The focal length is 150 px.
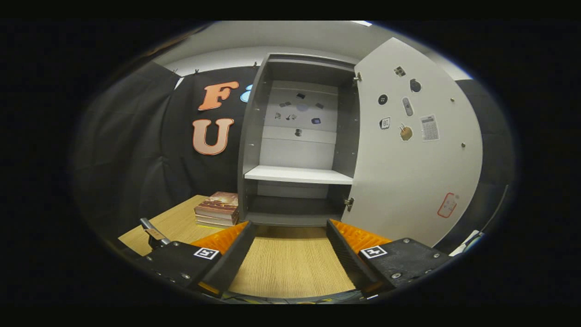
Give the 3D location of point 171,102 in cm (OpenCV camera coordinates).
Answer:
(-88.5, -52.5, 74.3)

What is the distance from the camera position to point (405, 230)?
188mm

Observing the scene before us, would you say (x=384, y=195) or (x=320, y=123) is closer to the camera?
(x=384, y=195)

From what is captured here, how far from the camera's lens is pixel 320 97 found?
2.359ft

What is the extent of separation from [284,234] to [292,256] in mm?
150

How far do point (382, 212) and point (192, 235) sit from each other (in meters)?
0.632

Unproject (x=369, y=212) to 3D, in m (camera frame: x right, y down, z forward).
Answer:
(0.211, 0.147, 0.334)

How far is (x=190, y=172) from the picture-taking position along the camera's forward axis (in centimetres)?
83.1

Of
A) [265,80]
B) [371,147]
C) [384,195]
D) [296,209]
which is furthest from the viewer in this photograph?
[296,209]

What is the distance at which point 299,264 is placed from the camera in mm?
365

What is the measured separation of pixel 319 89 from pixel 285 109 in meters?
0.246

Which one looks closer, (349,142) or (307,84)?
(349,142)

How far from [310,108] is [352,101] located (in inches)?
9.87

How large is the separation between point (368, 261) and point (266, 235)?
55.1 cm

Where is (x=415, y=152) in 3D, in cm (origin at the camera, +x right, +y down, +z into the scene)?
(23.1, -2.5, 19.9)

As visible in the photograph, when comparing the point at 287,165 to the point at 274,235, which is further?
the point at 287,165

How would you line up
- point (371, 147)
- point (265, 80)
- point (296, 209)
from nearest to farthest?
1. point (371, 147)
2. point (265, 80)
3. point (296, 209)

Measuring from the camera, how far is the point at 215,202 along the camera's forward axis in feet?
1.946

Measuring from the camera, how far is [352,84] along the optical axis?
0.505 m

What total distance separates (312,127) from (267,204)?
18.73 inches

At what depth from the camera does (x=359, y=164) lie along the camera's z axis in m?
0.428

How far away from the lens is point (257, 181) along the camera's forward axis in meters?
0.731

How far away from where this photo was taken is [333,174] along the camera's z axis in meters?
0.575
